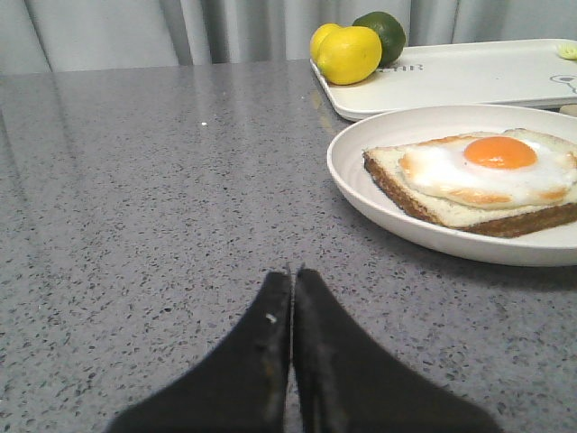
what depth is point 16,229 at
Measure in cm. Just the number.
Answer: 27.9
Please tell me whether point 315,300 or point 74,75 is farther from the camera.
Answer: point 74,75
Point 81,158 — depth in cm? Just the number.
Answer: 37.6
How far is point 169,210 from me, looking through this camera in cm? Just the number.
Answer: 28.9
How distant is point 465,138 from point 74,75 in cm? Just the number.
Answer: 57.0
What's the depth to point 558,51 in cm? Just the number.
Answer: 58.3
Does point 465,138 sit beyond the 20cm mark from the camera?
Answer: Yes
